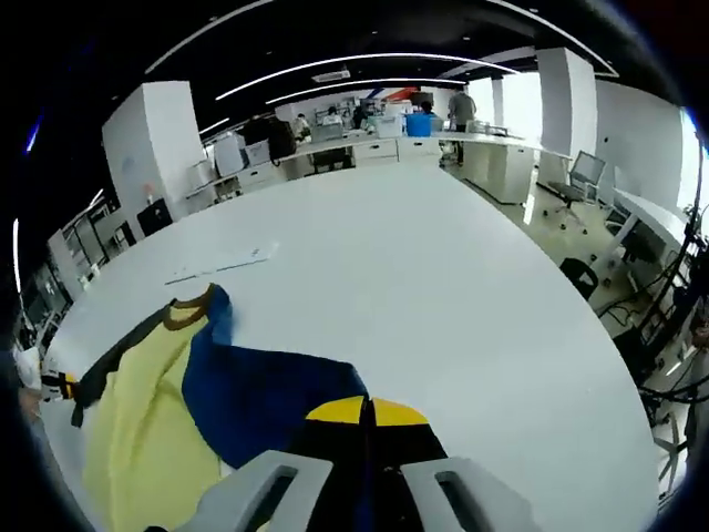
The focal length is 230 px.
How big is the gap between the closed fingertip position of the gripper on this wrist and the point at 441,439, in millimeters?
76

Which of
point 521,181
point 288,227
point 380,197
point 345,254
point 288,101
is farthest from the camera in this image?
point 288,101

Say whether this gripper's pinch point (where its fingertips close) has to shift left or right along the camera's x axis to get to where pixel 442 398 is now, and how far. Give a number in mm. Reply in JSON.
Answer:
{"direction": "right", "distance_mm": 53}

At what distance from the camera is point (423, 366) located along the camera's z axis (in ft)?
0.635

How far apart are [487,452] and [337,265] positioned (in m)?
0.286

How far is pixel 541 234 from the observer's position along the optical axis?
5.679ft

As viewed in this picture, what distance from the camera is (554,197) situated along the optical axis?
241.6 centimetres

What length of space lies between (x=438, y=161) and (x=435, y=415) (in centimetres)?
232.7

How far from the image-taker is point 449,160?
3.970 m

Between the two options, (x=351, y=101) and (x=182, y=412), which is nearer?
(x=182, y=412)

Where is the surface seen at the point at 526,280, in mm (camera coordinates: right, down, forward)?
(211, -9, 248)

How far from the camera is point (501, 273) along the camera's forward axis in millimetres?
267

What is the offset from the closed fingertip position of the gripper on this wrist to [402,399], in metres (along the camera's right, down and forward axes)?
(0.021, 0.035, 0.046)

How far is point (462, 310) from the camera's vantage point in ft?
0.764

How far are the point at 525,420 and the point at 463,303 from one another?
0.142 m

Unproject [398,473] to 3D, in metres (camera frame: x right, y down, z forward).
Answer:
(0.010, 0.054, 0.052)

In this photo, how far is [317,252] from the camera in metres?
0.365

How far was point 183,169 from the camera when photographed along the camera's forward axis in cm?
201.5

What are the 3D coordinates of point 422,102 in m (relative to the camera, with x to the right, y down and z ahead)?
(1.183, -3.663, 3.441)

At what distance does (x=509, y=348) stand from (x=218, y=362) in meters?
0.287

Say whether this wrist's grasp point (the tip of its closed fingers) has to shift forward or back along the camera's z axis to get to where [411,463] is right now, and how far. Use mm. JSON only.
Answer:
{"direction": "back", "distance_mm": 72}

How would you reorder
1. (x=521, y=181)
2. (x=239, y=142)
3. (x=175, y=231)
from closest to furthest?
1. (x=175, y=231)
2. (x=239, y=142)
3. (x=521, y=181)

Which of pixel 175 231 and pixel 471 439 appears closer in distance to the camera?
pixel 471 439

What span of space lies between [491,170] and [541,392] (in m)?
2.942

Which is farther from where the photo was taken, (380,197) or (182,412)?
(380,197)

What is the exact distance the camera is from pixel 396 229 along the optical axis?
382mm

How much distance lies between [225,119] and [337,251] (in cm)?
642.2
